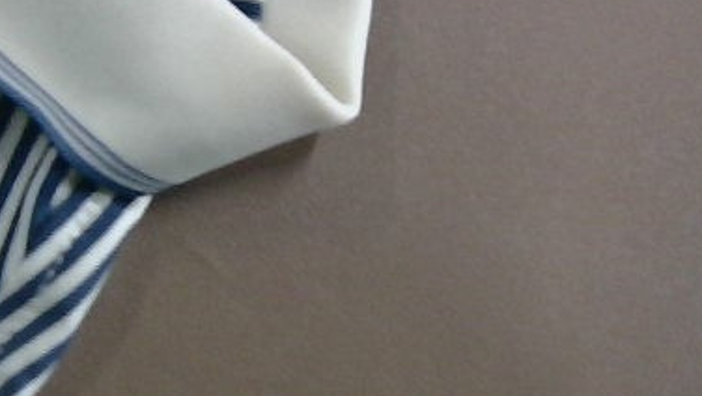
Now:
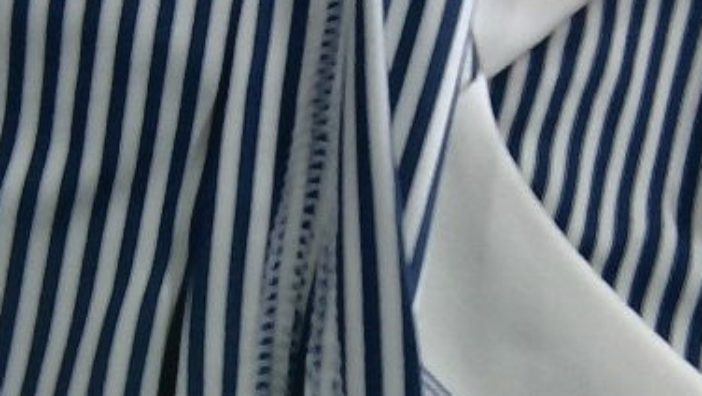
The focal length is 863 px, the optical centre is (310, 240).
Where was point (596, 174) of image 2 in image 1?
out of view
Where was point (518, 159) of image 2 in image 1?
out of view
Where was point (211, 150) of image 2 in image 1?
out of view
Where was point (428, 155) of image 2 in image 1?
out of view
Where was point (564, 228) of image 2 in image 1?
out of view
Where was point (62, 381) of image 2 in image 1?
out of view
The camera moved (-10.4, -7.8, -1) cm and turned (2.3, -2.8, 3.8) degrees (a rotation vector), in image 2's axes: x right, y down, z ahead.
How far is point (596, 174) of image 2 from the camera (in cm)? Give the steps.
Match in image 1: out of view, so can't triangulate
Estimated depth ≈ 16.5 cm
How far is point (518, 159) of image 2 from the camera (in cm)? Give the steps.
Match in image 1: out of view, so can't triangulate
Estimated depth ≈ 16.4 cm
